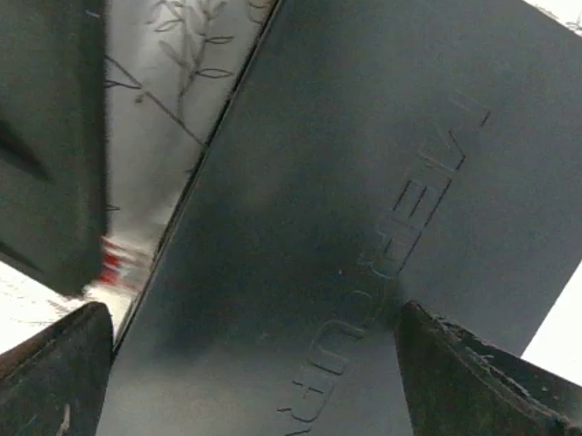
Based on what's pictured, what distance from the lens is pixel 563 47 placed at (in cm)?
14.5

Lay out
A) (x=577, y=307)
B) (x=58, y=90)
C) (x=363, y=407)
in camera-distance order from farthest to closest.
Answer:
(x=577, y=307)
(x=363, y=407)
(x=58, y=90)

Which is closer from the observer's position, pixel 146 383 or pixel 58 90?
pixel 58 90

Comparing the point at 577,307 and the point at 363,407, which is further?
the point at 577,307

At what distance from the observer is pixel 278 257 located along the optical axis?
14.5cm

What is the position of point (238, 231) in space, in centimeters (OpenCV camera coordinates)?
(-1.3, 0.3, 14.2)

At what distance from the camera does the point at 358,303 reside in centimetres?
15.1

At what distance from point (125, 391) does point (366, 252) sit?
0.07 meters

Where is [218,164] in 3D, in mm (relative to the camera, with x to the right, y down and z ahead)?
(-17, -12, 139)

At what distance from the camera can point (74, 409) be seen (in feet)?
0.38

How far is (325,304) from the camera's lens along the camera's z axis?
0.490 feet

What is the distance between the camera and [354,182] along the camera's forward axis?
0.470ft

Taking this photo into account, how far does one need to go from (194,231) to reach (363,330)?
5.0cm

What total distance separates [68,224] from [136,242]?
3.6 cm

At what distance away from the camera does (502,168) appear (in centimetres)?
14.9

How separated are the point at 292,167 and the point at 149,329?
0.05m

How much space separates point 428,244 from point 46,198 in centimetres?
9.0

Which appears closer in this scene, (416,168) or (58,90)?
(58,90)

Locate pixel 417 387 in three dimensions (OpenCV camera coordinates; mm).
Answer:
(28, 38, 133)

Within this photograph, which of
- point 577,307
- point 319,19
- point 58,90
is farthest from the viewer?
point 577,307

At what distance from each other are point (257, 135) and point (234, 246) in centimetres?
2.7

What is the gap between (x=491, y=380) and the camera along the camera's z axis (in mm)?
93

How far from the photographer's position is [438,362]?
117mm
